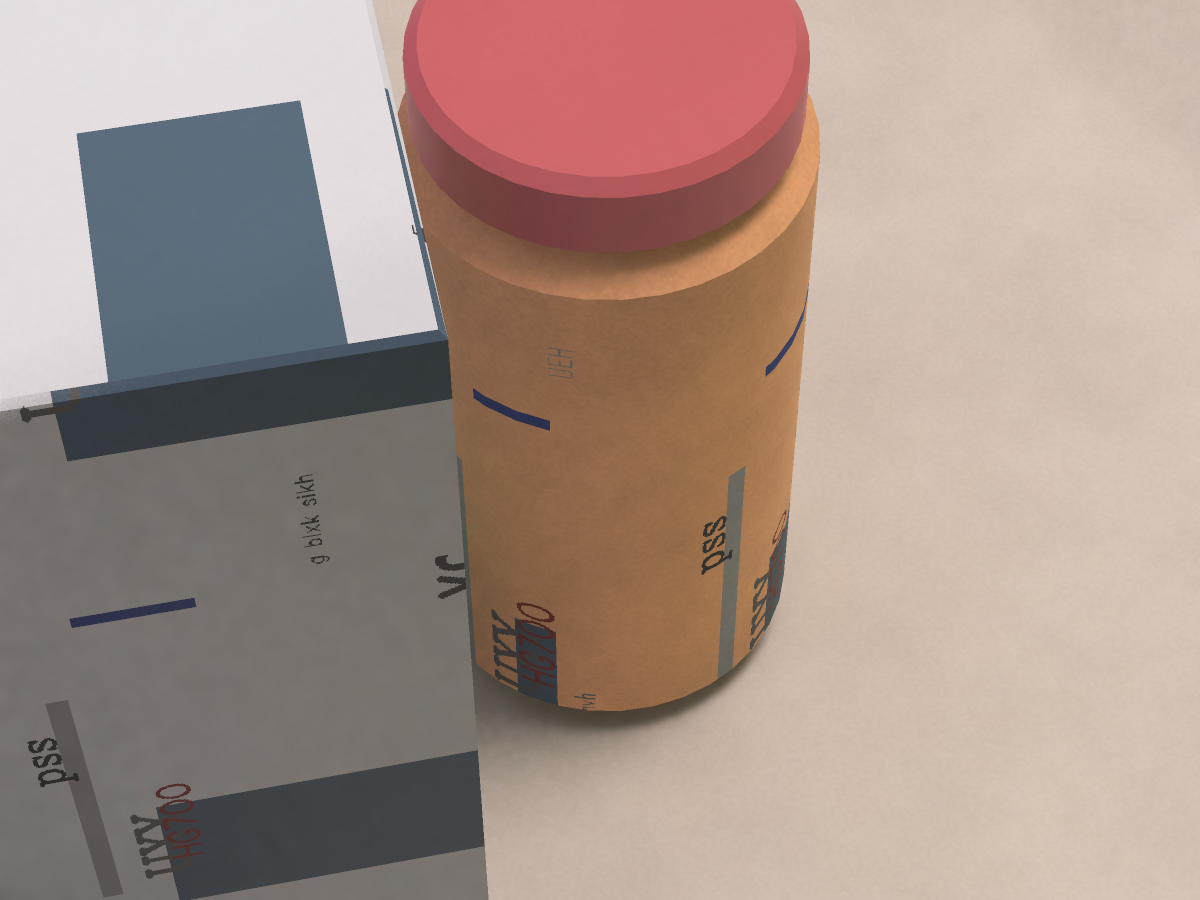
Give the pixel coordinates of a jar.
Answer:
(617, 324)

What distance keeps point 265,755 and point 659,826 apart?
15.3 centimetres

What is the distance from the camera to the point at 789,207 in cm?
39.5

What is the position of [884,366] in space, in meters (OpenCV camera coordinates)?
(0.053, -0.016, 0.523)

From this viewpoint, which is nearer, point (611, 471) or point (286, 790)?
point (286, 790)

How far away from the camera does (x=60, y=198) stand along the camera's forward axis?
28.0 centimetres

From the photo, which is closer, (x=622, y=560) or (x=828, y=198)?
(x=622, y=560)

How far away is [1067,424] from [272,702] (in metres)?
0.238

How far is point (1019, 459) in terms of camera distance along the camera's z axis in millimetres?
510

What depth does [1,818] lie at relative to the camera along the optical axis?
1.052 ft

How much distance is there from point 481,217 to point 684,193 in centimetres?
2.9

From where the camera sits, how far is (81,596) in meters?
0.290

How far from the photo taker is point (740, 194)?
38.3 centimetres

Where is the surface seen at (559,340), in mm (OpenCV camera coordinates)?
(-6, -15, 394)

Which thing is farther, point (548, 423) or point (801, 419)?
point (801, 419)

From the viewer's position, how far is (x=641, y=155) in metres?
0.375

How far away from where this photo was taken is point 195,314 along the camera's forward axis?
0.888 ft

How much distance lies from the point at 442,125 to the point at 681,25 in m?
0.037
